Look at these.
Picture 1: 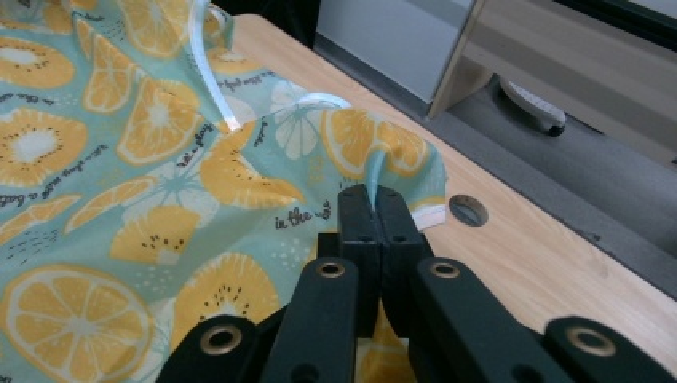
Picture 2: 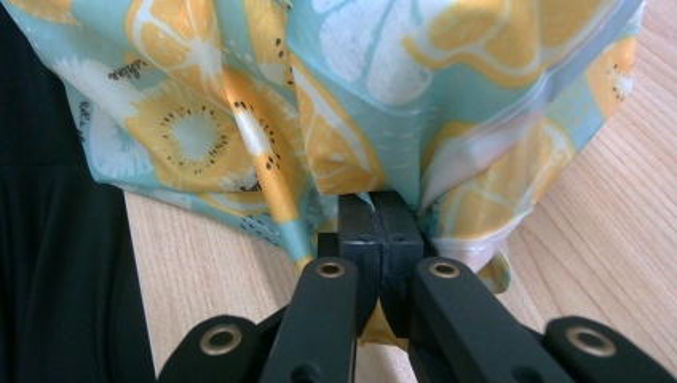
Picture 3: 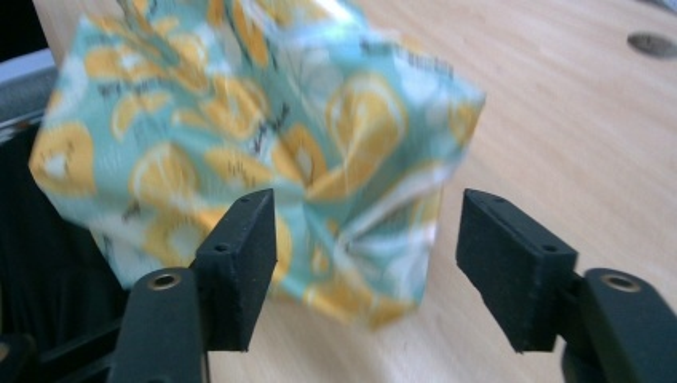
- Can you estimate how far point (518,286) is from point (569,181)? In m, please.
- Roughly 0.22 m in a straight line.
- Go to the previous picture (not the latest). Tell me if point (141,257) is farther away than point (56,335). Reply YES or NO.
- NO.
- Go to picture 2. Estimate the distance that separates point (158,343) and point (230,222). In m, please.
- Somewhere around 0.04 m.
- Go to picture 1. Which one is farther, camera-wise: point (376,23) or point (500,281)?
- Point (376,23).
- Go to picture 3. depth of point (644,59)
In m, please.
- 0.34 m from the camera.
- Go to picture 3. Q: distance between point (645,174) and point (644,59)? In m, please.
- They're about 0.17 m apart.
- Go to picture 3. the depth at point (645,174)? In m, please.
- About 0.25 m.
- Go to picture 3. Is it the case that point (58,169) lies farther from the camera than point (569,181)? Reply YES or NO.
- NO.
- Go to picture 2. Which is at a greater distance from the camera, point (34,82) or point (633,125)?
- The farther one is point (34,82).
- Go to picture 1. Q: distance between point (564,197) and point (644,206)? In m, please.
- Somewhere around 0.37 m.
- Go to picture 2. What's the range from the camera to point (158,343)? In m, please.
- Looks like 0.11 m.
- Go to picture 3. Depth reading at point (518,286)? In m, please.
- Close to 0.07 m.
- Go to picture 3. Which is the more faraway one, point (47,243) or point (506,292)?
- Probably point (47,243).
